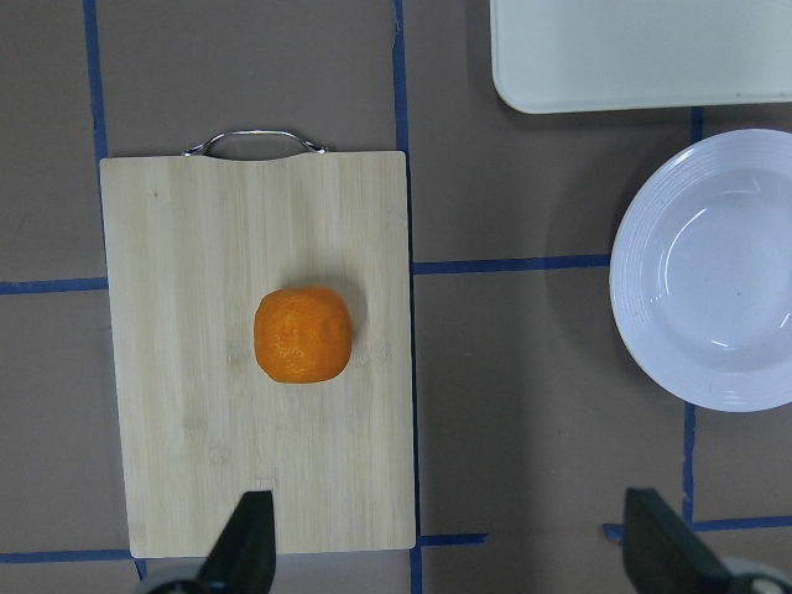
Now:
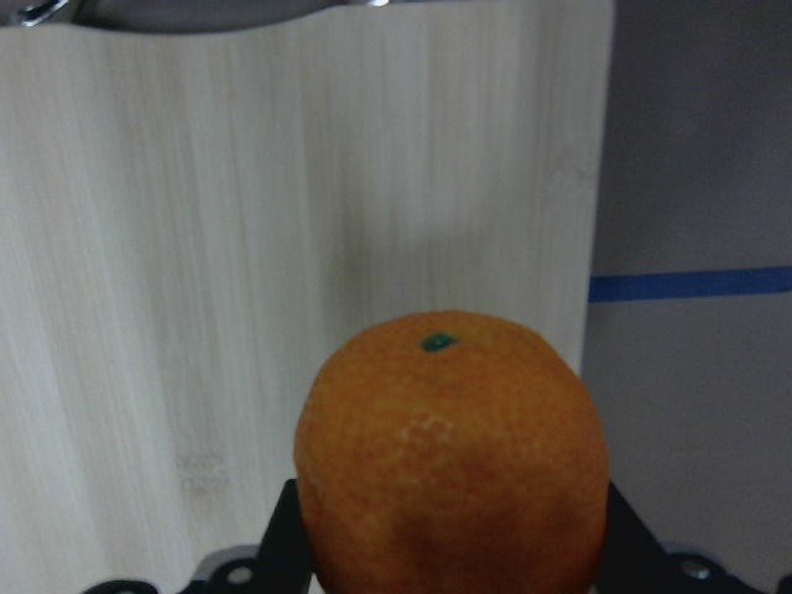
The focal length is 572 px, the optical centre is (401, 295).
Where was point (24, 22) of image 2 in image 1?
[185, 154]
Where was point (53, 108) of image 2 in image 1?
[194, 187]
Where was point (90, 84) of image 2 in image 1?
[210, 177]
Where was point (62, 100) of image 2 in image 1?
[198, 184]
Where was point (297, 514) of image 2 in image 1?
on the gripper
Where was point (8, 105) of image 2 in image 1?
[175, 186]
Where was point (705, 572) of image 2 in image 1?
on the gripper
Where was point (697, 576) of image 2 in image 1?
on the gripper
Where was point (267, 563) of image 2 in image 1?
on the gripper
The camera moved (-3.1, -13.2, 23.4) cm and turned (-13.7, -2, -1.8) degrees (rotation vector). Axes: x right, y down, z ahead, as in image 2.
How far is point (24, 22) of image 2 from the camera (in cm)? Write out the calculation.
In image 1: (185, 154)
Lens distortion: small
With the camera's turn undone = (185, 154) rotated by (13.7, 2, 1.8) degrees = (195, -8)
Disparity in x = 195 − 24 = 171 px
Pixels from centre = 195 − 401 = -206 px
Depth = (focal length × move right − pixels from centre × move ahead) ÷ disparity = (572 × (-3.1) − (-206) × 23.4) ÷ 171 = (-1773.2 − (-4820.4)) ÷ 171 = 3047.2 ÷ 171 = 17.8 cm
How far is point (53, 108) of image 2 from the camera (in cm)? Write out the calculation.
In image 1: (194, 187)
Lens distortion: small
With the camera's turn undone = (194, 187) rotated by (13.7, 2, 1.8) degrees = (207, 31)
Disparity in x = 207 − 53 = 154 px
Pixels from centre = 207 − 401 = -194 px
Depth = (focal length × move right − pixels from centre × move ahead) ÷ disparity = (572 × (-3.1) − (-194) × 23.4) ÷ 154 = (-1773.2 − (-4539.6)) ÷ 154 = 2766.4 ÷ 154 = 18.0 cm
